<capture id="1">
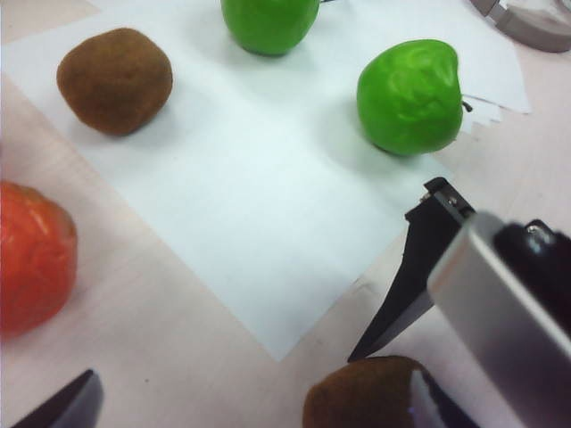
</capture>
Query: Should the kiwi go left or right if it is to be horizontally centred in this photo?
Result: right
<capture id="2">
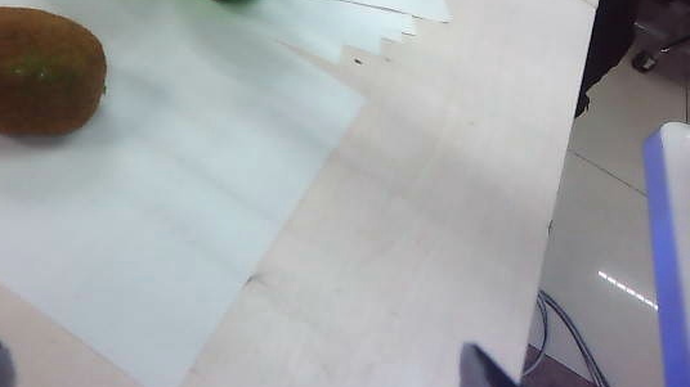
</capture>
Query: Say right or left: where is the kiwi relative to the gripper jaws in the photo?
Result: left
